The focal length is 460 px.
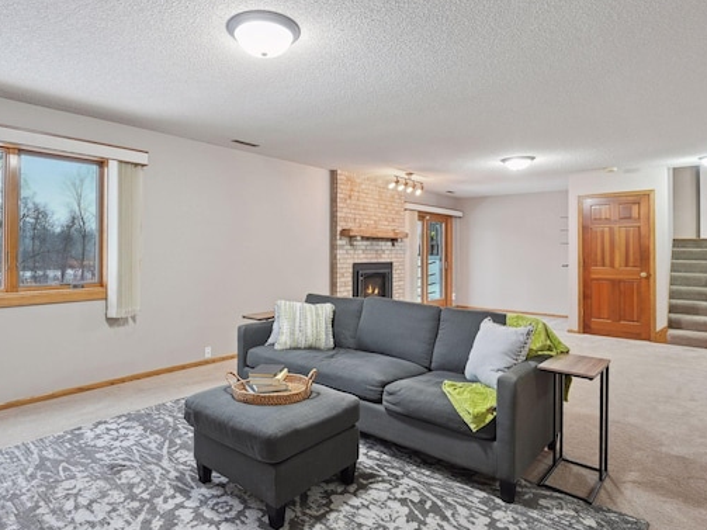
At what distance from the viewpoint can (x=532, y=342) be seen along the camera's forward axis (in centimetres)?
277

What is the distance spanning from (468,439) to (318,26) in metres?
2.26

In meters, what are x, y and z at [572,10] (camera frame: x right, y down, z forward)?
(1.03, -1.21, 2.22)

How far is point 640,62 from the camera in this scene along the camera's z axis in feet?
9.33

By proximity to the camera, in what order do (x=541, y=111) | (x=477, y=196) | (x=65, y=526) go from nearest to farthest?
(x=65, y=526) → (x=541, y=111) → (x=477, y=196)

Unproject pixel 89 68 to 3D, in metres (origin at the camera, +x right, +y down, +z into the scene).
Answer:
(-1.69, -1.26, 2.77)

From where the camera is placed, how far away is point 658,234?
21.1 feet

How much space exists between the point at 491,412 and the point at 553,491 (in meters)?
0.56

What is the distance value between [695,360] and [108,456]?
6.04 metres

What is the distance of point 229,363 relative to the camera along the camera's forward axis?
4.92m

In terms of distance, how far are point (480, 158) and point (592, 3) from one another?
11.4 feet

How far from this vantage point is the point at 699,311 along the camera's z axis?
22.1ft

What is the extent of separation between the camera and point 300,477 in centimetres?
209

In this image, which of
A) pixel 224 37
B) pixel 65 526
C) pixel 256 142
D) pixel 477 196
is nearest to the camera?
pixel 65 526

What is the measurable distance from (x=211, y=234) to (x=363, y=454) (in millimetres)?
3010

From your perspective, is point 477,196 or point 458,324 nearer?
point 458,324

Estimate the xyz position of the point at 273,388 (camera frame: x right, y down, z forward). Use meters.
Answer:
(-0.43, 0.66, 2.40)

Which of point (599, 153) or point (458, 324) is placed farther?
point (599, 153)

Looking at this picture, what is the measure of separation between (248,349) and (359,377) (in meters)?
1.21

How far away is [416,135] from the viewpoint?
4.54 m

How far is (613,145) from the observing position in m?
5.01

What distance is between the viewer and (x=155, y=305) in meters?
4.36

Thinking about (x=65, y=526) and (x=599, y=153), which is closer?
(x=65, y=526)
